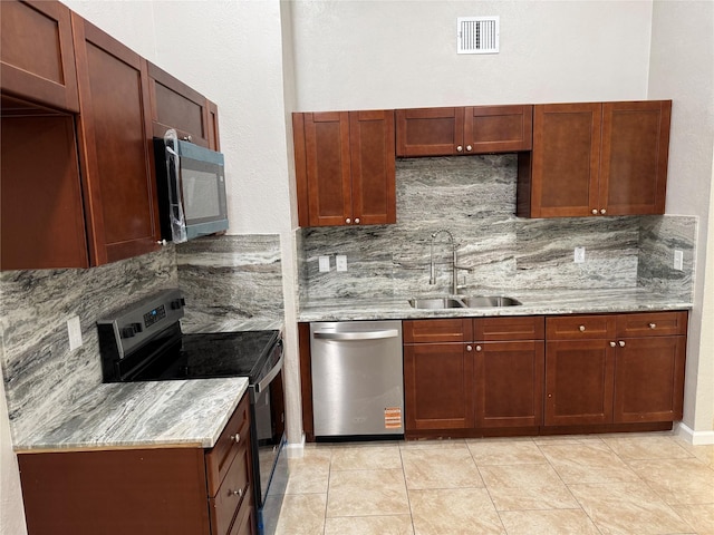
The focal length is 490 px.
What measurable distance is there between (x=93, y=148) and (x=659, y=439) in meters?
3.55

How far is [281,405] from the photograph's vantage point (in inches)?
111

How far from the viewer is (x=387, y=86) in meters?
3.49

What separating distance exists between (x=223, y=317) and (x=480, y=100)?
2316mm

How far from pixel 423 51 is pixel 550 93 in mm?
956

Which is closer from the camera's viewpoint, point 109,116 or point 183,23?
point 109,116

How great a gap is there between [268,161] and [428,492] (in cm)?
210

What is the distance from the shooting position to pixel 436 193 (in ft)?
11.8

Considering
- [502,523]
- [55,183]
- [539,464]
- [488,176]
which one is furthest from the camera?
[488,176]

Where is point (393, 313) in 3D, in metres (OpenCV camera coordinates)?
(0.23, 0.29, 3.12)

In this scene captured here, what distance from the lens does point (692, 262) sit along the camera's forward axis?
3.06 metres

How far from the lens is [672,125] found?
3.19 meters

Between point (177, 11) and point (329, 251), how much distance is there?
5.84ft

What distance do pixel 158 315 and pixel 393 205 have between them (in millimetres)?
1609

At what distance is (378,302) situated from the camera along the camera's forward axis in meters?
3.46

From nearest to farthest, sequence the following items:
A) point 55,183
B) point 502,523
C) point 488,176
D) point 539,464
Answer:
point 55,183
point 502,523
point 539,464
point 488,176

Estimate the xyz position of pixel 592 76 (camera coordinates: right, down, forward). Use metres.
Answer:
(1.68, -1.36, 3.49)

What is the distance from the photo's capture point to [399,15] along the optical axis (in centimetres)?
341

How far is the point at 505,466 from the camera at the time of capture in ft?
9.61

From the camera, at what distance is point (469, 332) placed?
312 centimetres

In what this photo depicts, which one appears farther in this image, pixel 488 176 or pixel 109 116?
pixel 488 176

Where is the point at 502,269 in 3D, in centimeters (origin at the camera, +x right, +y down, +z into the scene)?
(109, 1, 366)

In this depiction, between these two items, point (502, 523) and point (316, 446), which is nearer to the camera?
point (502, 523)
